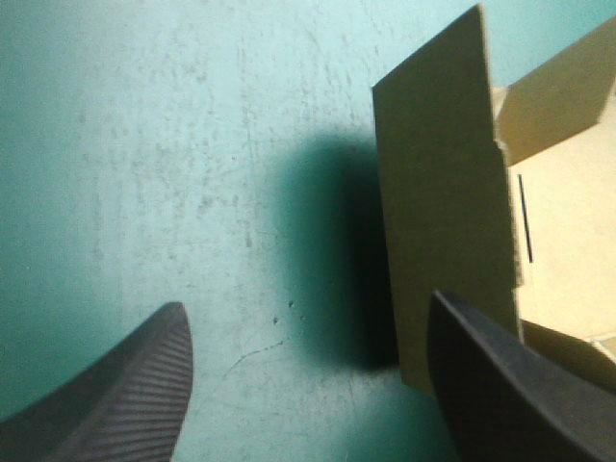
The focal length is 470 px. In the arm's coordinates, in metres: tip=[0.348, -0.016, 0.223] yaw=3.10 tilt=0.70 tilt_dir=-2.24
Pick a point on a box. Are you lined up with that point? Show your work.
Box: at (499, 177)
Where the gripper would land if it went straight down: (186, 318)
Offset right in the image ≈ 0.091 m
Offset up in the image ≈ 0.053 m
Image right, in the arm's axes = (cos(yaw), sin(yaw)) = (cos(3.10), sin(3.10)) = (-0.999, 0.042)
Image up, in the arm's axes = (-sin(yaw), cos(yaw)) = (-0.042, -0.999)
Move = offset right × image right + offset up × image up = 0.091 × (-0.999, 0.042) + 0.053 × (-0.042, -0.999) = (-0.093, -0.049) m
New position = tip + move = (0.348, -0.016) + (-0.093, -0.049) = (0.255, -0.065) m
Length of the move = √((-0.093)² + (-0.049)²) = 0.105 m
Lined up (within 0.02 m)? 0.105 ≥ 0.02, so no
